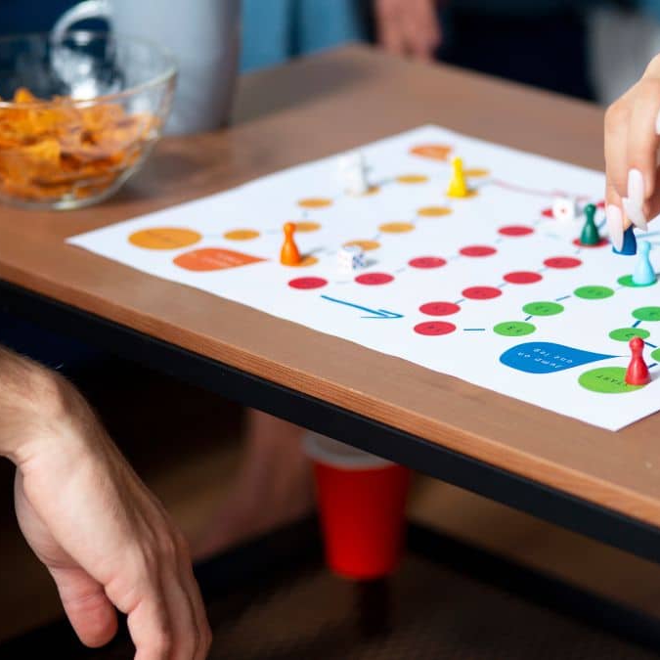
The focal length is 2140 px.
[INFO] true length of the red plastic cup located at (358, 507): 11 cm
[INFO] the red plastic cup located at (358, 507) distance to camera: 165 cm
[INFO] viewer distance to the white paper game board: 124 cm
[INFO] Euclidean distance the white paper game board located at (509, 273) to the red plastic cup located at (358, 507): 46 cm
